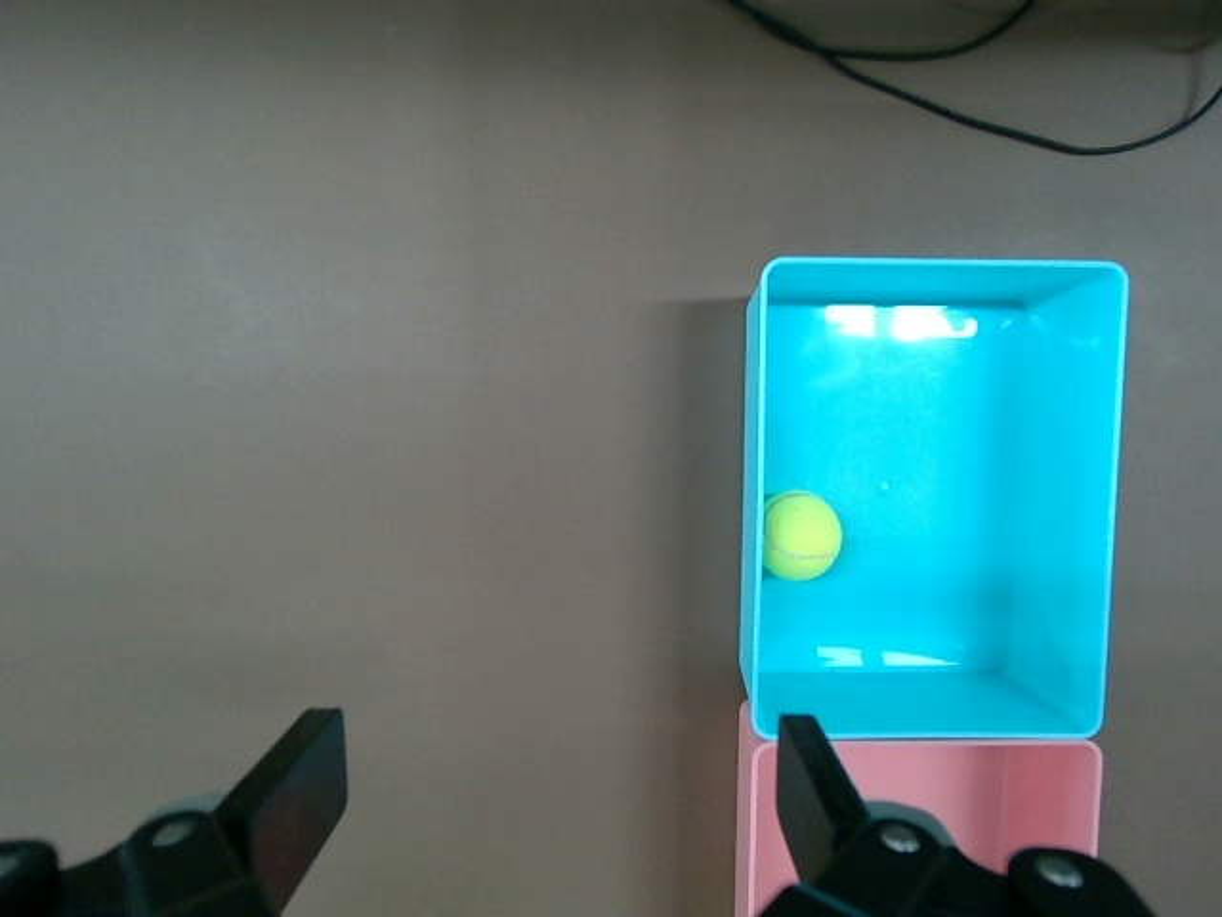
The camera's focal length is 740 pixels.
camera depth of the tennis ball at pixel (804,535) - 52.2 cm
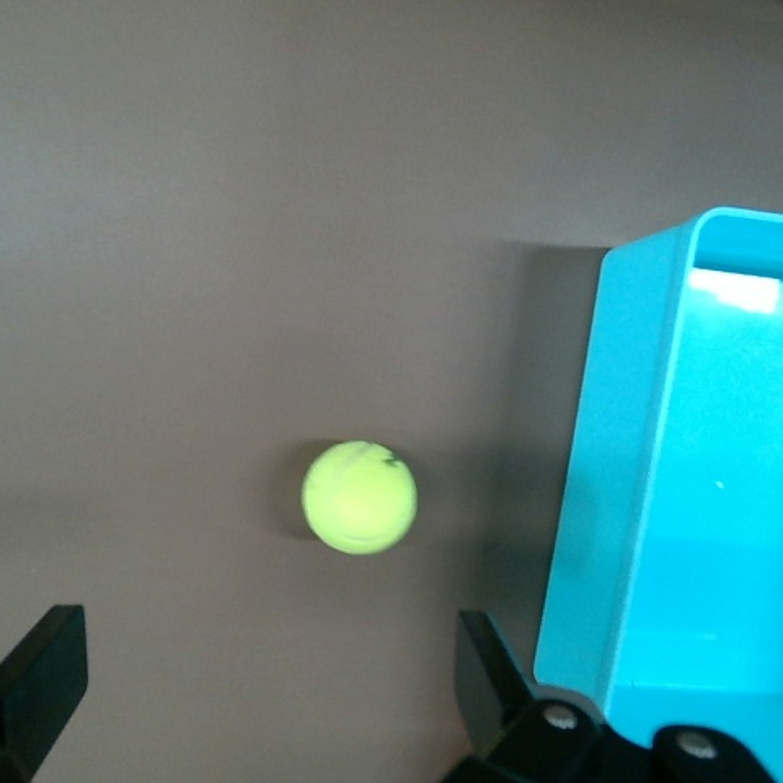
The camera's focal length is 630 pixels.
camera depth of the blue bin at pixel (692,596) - 44.7 cm
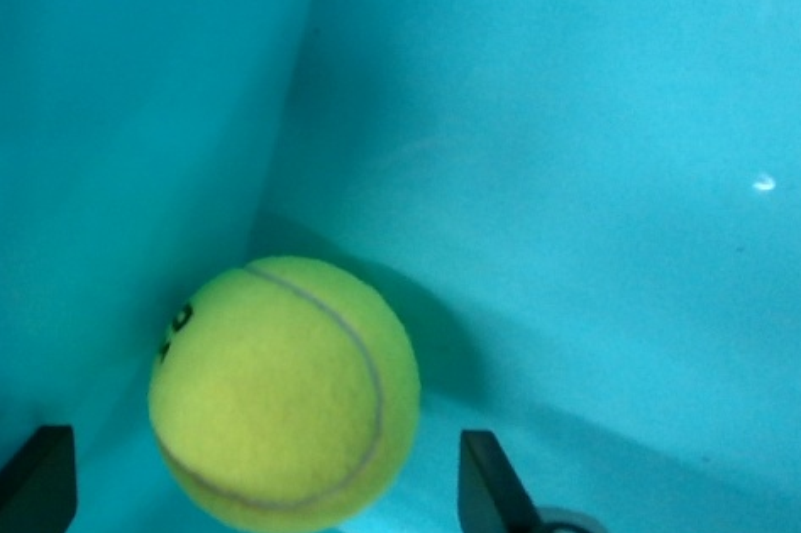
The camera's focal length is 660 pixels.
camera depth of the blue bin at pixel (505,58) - 15.2 cm
